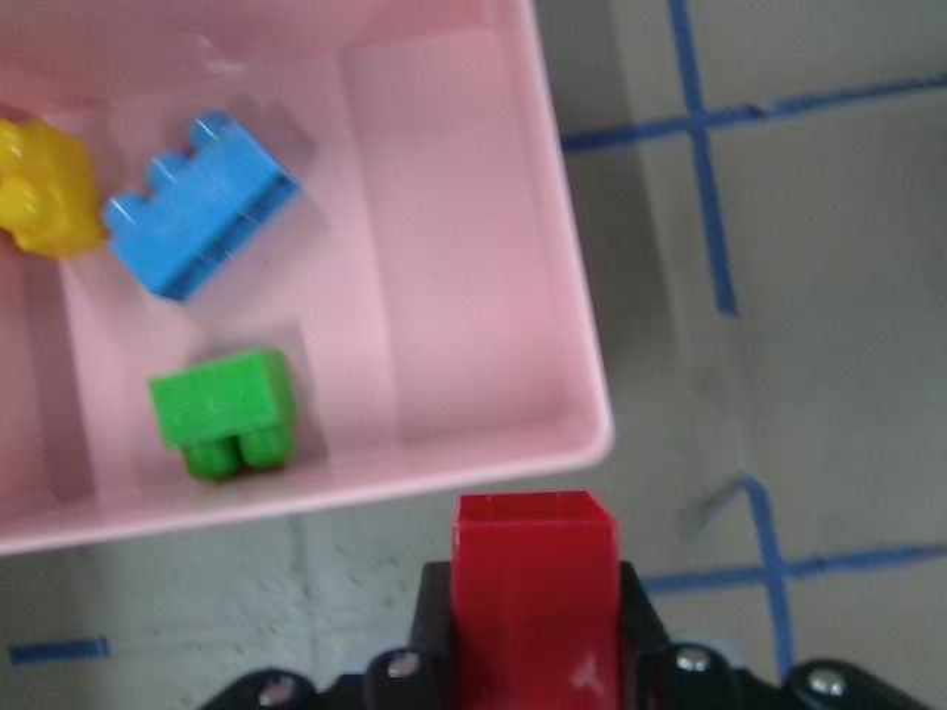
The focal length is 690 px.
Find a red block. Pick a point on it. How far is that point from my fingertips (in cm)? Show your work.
Where the fingertips would meet: pixel (527, 602), depth ~ 16.0 cm
Red block: pixel (534, 570), depth ~ 13.2 cm
Ahead = object depth - fingertip depth = 13.2 - 16.0 = -2.8 cm
Right of the fingertips ~ -0.1 cm
Down from the fingertips ~ -1.6 cm
Straight-line distance = sqrt(ahead**2 + right**2 + down**2) = sqrt((-2.8)**2 + (-0.1)**2 + (-1.6)**2) = 3.2 cm
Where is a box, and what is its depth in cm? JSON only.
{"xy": [416, 284], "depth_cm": 38.6}
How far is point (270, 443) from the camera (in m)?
0.357
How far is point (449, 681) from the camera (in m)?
0.123
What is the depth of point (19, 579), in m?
0.394
